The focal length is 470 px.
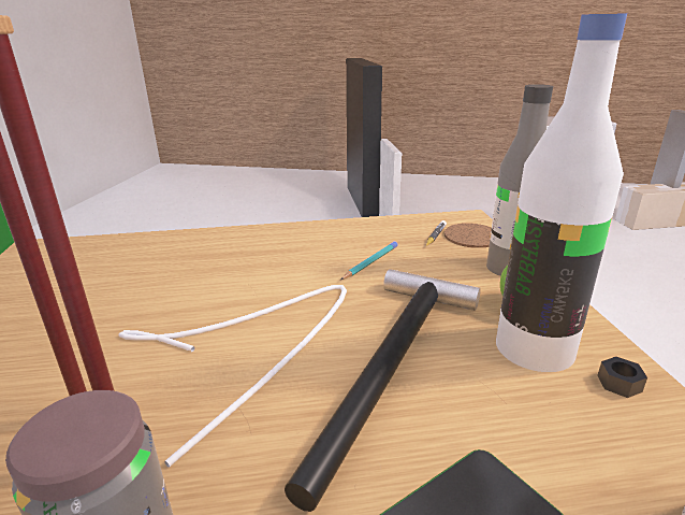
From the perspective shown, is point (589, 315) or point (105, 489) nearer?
point (105, 489)

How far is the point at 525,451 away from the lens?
0.364 meters

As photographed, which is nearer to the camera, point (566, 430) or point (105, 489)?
point (105, 489)

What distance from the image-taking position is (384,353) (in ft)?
1.423

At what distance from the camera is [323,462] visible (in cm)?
32.9

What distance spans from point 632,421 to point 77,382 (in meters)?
0.454

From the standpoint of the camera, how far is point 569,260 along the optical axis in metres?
0.393

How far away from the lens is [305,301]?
564mm

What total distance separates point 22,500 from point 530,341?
39.1 cm

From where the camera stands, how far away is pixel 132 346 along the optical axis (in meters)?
0.490

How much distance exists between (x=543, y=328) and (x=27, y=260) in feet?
1.369

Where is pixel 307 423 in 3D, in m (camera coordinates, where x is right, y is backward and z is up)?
(-0.029, -0.393, -0.138)

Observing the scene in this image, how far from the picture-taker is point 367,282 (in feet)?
1.980

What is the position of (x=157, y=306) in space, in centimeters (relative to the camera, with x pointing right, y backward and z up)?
(-21.9, -55.8, -5.9)

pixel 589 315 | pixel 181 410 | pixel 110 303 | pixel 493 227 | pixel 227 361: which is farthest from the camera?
pixel 493 227

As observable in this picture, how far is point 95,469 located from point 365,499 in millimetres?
189

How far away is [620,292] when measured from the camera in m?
1.951

